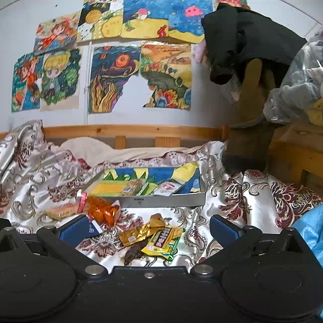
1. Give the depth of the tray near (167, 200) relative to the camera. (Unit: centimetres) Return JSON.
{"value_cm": 44.6}
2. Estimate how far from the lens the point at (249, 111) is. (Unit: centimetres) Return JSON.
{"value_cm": 46.7}
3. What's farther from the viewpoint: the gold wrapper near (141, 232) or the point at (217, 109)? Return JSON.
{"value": "point at (217, 109)"}
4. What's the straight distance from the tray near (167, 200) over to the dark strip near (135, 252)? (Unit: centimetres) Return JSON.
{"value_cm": 17.3}
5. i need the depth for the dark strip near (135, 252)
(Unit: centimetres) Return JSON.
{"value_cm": 29.8}
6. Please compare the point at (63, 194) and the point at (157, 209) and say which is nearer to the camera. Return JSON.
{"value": "point at (157, 209)"}
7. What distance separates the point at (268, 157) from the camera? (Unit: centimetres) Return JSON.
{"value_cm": 52.9}
